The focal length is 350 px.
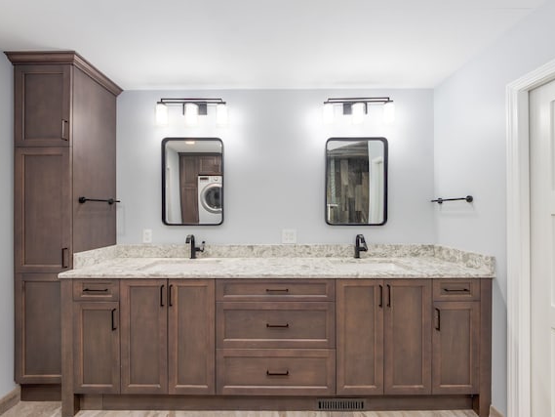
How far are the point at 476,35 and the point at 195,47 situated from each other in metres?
1.67

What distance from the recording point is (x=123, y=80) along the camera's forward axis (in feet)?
8.77

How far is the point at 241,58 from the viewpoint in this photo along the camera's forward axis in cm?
230

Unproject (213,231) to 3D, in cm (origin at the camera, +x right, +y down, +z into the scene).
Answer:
(-53, 19, 286)

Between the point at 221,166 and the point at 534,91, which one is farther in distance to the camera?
the point at 221,166

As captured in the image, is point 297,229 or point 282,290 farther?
point 297,229

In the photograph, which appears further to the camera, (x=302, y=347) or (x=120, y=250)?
(x=120, y=250)

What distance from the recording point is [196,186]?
9.36 ft

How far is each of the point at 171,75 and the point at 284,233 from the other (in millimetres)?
1484

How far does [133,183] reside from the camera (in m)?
2.86

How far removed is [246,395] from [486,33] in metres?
2.58

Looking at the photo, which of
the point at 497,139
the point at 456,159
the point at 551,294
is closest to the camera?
the point at 551,294

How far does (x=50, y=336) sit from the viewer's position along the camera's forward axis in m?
2.29

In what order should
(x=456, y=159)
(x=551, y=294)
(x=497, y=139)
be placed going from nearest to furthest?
1. (x=551, y=294)
2. (x=497, y=139)
3. (x=456, y=159)

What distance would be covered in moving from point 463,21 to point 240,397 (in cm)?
256

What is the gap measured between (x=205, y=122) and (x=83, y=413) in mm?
2204

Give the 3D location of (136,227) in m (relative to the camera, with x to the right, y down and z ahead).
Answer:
(-1.16, 0.15, 2.86)

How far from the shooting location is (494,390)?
6.93 ft

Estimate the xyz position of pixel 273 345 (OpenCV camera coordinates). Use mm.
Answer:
(-25, 852, 2174)

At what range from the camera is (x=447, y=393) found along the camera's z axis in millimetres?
2147

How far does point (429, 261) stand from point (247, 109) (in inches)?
73.3

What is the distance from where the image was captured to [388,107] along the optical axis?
9.06ft

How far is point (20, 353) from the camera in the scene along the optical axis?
2269mm
